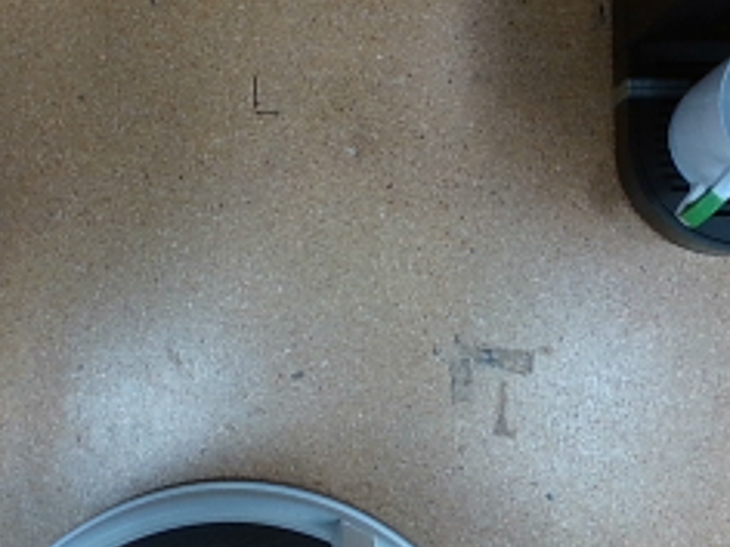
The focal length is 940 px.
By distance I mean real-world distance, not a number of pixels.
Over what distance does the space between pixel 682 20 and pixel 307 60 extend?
0.194 m

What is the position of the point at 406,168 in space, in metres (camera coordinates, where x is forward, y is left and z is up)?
(0.520, -0.023, 0.058)

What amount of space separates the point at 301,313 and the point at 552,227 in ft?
0.476

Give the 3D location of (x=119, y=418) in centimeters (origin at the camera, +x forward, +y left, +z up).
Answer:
(51.5, 13.4, -7.9)

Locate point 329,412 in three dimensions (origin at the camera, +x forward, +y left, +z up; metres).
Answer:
(0.516, 0.019, -0.076)

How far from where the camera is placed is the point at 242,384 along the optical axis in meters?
0.516

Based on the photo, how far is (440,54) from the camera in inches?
20.53

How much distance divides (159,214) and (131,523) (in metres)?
0.164

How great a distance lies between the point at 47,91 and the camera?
20.48 inches

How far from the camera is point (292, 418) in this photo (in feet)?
1.691

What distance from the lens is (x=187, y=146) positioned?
520mm

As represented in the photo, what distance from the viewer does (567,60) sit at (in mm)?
521

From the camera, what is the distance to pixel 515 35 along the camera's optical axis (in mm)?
522

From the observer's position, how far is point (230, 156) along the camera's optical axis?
52.0 centimetres

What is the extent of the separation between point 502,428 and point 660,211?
0.464ft

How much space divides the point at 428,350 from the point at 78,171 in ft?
0.707

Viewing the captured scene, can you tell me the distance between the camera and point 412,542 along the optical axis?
0.513 metres

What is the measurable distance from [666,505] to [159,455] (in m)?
0.275
